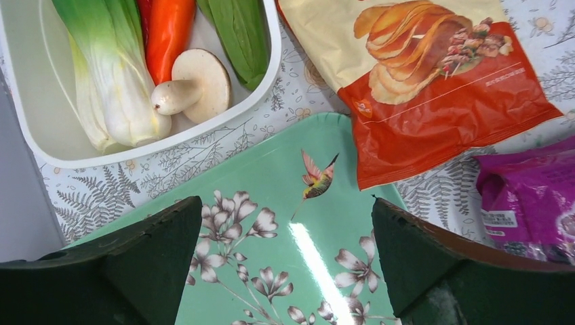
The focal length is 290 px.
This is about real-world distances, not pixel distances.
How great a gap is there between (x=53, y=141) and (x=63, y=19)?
0.400 ft

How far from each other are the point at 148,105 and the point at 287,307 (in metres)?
0.246

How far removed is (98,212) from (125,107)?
0.545 feet

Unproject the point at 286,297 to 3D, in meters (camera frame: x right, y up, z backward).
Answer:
(-0.003, -0.139, -0.305)

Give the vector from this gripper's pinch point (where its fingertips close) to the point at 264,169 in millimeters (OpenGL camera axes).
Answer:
(-25, 14, -167)

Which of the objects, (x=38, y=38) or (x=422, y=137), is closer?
(x=422, y=137)

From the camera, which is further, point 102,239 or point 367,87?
point 367,87

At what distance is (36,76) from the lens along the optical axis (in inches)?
12.25

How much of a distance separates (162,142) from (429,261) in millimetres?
235

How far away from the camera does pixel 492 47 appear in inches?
10.42

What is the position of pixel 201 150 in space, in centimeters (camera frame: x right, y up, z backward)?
(-10.0, 1.7, -33.6)

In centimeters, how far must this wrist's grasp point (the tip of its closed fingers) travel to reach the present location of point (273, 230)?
17.0

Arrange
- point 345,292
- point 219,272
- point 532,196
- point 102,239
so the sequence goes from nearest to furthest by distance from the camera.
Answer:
point 102,239 → point 532,196 → point 345,292 → point 219,272

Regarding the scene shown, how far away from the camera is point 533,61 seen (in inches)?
10.92

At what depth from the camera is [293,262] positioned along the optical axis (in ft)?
1.003

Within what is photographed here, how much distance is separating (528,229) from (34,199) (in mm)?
555

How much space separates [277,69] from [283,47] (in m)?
0.096

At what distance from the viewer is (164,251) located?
105 millimetres

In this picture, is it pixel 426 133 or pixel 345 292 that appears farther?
pixel 345 292

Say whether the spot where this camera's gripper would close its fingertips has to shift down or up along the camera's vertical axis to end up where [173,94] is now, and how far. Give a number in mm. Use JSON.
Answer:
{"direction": "up", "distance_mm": 83}

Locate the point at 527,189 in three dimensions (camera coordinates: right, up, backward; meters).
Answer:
(0.175, -0.018, -0.211)

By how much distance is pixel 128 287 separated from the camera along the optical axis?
8.2 centimetres

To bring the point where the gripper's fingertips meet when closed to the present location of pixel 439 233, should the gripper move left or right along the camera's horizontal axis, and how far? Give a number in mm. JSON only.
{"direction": "right", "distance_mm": 51}

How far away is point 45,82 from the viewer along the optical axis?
1.041 feet

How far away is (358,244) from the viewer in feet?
0.968

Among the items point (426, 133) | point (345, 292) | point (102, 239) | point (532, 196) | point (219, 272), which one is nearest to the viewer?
point (102, 239)

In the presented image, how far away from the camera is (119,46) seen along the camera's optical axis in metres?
0.282
